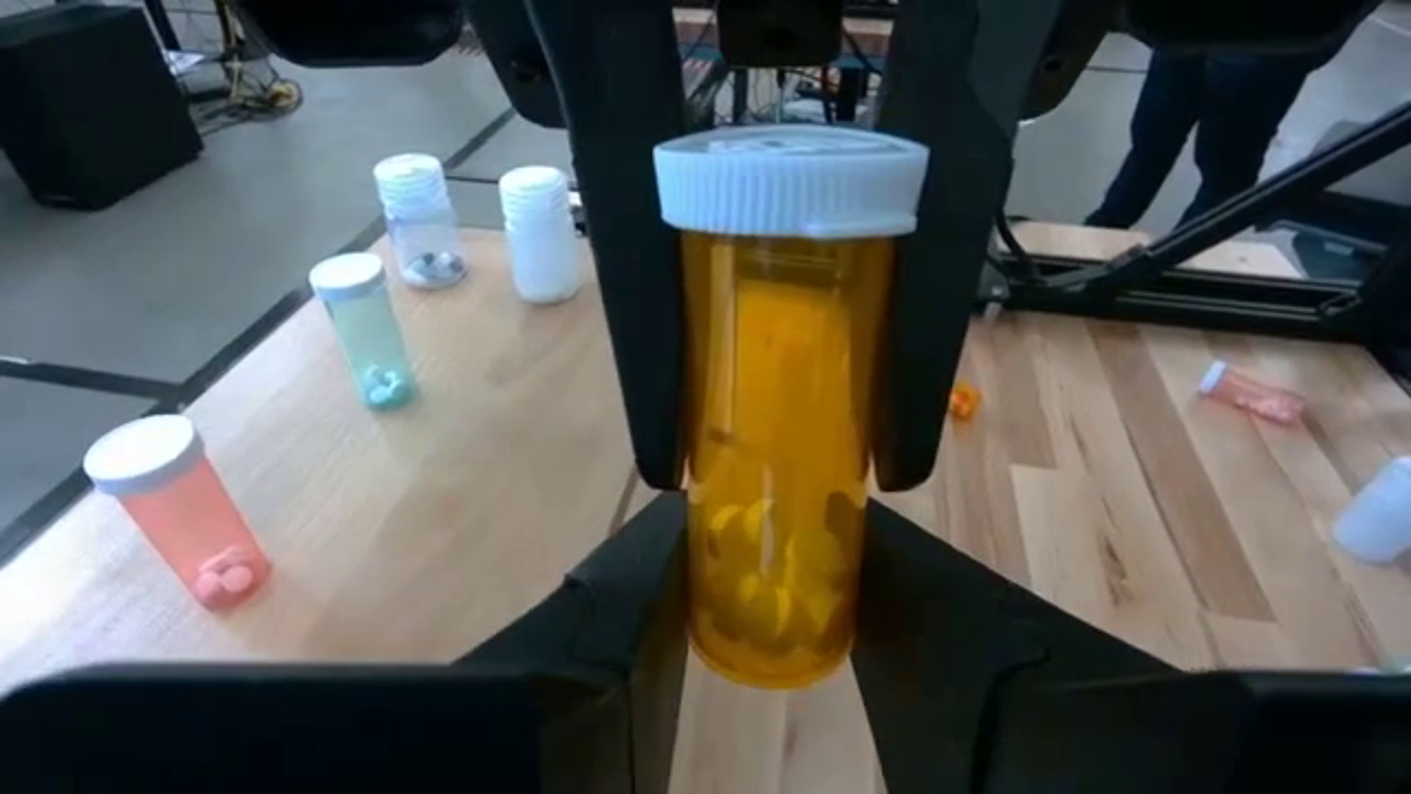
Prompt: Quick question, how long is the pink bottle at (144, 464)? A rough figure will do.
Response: Around 7cm

